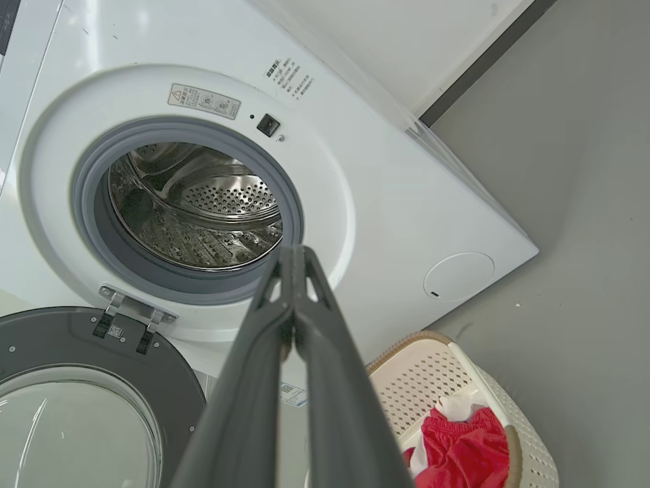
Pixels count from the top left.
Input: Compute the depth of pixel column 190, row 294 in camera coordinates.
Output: 0.615 m
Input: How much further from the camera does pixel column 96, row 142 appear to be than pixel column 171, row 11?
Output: 0.093 m
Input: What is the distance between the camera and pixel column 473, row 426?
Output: 0.506 m
